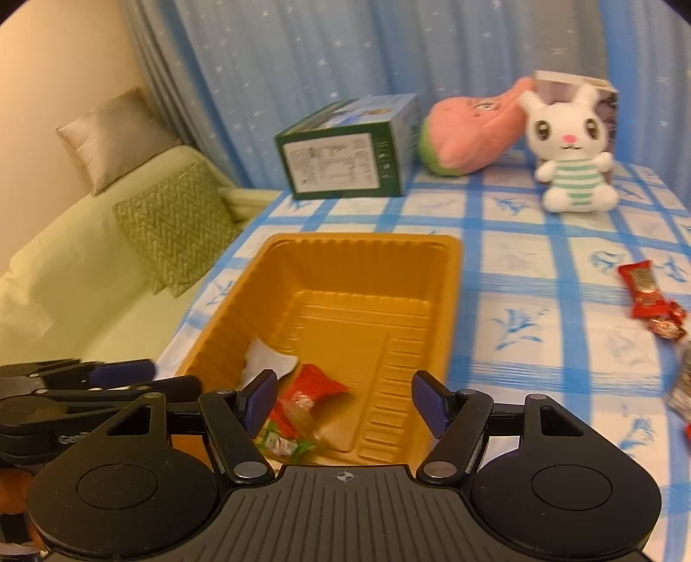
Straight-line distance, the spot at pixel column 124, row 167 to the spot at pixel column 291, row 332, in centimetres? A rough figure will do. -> The distance is about 117 cm.
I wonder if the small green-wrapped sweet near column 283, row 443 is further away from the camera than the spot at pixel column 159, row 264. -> no
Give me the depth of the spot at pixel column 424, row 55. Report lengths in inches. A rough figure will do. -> Estimated at 23 in.
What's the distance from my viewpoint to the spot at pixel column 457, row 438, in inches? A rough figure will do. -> Around 3 in.
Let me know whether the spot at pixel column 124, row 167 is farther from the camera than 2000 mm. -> no
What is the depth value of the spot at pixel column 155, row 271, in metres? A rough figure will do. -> Depth: 1.07 m.
